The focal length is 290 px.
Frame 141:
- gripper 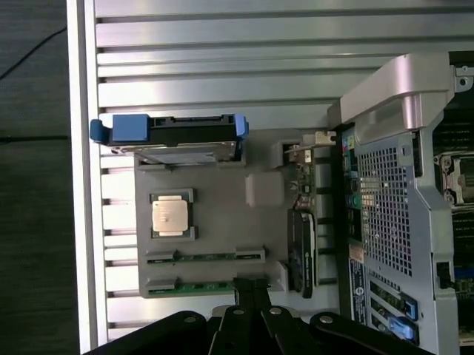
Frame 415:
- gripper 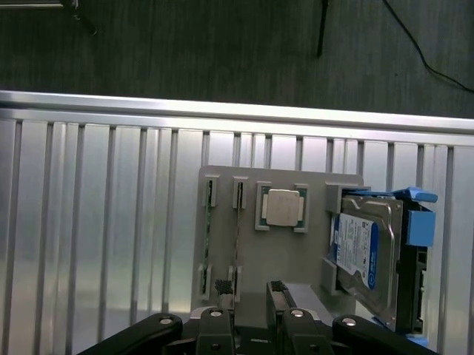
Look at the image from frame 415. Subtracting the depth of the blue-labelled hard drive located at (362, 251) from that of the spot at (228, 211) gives 88 millimetres.
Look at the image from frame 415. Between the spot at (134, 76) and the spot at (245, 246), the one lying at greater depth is the spot at (134, 76).
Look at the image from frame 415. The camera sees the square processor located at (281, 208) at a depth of 351 millimetres.
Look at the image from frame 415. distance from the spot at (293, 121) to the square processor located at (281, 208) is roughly 115 millimetres
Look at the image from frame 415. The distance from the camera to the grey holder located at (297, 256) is 363 millimetres.
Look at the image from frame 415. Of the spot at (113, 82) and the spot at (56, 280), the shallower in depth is the spot at (56, 280).
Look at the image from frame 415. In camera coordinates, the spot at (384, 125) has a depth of 378 millimetres.
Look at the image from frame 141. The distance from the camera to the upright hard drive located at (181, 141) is 225 millimetres.
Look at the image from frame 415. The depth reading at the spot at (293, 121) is 377 millimetres.
